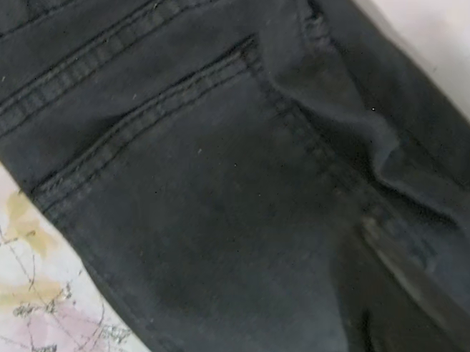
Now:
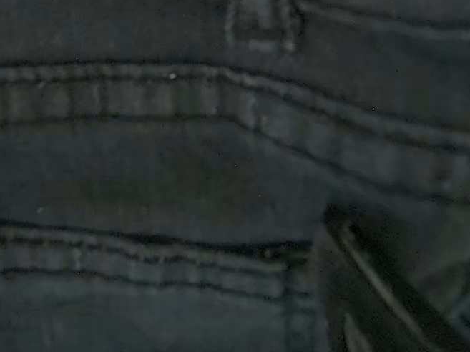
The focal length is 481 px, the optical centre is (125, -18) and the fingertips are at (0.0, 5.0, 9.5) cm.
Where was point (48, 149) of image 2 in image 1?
[124, 67]
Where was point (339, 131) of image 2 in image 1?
out of view
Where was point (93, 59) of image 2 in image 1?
[121, 19]
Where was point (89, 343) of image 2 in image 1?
[185, 146]
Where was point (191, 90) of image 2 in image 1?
[165, 6]
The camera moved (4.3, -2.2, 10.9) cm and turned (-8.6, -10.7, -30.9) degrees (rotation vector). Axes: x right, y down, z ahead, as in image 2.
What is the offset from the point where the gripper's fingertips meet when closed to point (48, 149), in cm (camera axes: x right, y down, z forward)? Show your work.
In image 1: (124, 67)
Lens distortion: small
With the camera's turn undone = (124, 67) rotated by (8.6, 10.7, 30.9) degrees = (185, 9)
Shift in y = 9 - 149 = -140 px
Pixels from centre = 9 - (-18) = 27 px
Depth = (focal length × move down - pixels from centre × move ahead) / shift = (481 × (-2.2) - 27 × 10.9) / (-140) = (-1058.2 - 294.3) / (-140) = -1352.5 / (-140) = 9.7 cm
Right of the camera ≈ -1.6 cm
Down from the camera ≈ 3.1 cm
From the fingertips = (right, down, depth) - fingertips = (-1.6, 3.1, 9.7) - (0.0, 5.0, 9.5) = (-1.6, -1.9, 0.2) cm
Would the fingertips close on that exact spot? maybe
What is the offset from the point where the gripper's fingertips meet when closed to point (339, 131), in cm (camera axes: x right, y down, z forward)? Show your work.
In image 1: out of view, so can't triangulate
Estimated depth ≈ 9.1 cm
Right of the camera ≈ 4.0 cm
Down from the camera ≈ 2.6 cm
From the fingertips = (right, down, depth) - fingertips = (4.0, 2.6, 9.1) - (0.0, 5.0, 9.5) = (4.0, -2.4, -0.4) cm
Would the fingertips close on that exact spot? no
